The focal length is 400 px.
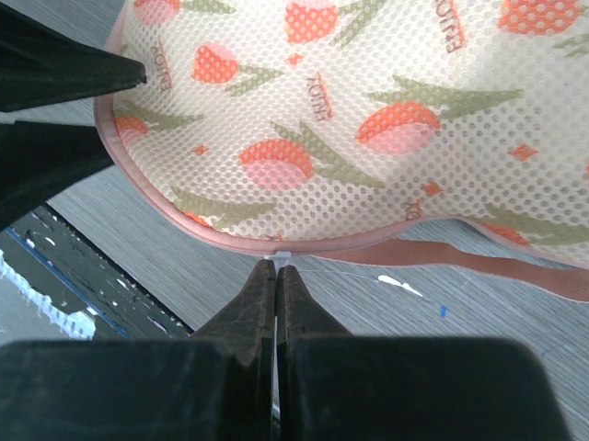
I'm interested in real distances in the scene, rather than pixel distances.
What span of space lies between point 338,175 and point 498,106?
6.1 cm

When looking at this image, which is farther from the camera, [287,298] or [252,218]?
[252,218]

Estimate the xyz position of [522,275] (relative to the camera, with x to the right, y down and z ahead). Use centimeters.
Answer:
(11.7, 2.8, 20.6)

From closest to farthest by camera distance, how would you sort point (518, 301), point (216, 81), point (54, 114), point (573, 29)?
1. point (573, 29)
2. point (216, 81)
3. point (518, 301)
4. point (54, 114)

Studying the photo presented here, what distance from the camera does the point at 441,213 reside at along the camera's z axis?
15.2cm

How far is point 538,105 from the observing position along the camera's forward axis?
13.7 centimetres

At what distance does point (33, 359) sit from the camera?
3.3 cm

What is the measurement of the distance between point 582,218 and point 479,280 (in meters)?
0.086

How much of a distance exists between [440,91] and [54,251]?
0.372 metres

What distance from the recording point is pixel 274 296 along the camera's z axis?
4.30 inches

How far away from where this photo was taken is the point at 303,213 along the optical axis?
15.5 cm

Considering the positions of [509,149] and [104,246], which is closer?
[509,149]

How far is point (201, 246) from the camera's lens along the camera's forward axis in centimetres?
29.4

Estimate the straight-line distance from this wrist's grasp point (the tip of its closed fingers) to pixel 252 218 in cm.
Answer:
2.4

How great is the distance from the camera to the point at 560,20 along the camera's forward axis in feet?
0.437

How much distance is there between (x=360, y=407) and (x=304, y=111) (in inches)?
5.74

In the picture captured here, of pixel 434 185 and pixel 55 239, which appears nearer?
pixel 434 185

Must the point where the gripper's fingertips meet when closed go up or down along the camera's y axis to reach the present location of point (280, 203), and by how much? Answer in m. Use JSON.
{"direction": "up", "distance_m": 0.027}

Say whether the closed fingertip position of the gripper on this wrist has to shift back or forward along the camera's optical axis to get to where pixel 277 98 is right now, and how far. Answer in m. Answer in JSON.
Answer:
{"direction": "forward", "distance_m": 0.019}

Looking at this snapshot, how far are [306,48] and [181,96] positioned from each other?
0.058 meters

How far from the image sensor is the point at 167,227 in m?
0.302

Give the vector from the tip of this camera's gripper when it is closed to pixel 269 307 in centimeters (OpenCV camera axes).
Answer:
(0.0, 0.2, -4.9)

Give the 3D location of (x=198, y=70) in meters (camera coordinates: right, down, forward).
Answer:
(-0.043, -0.067, 0.177)

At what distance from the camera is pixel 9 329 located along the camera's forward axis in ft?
1.513

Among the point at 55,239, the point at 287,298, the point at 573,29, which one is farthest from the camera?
the point at 55,239

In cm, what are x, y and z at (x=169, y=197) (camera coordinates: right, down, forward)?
(-5.1, -0.9, 16.1)

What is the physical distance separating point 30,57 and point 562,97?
0.619 feet
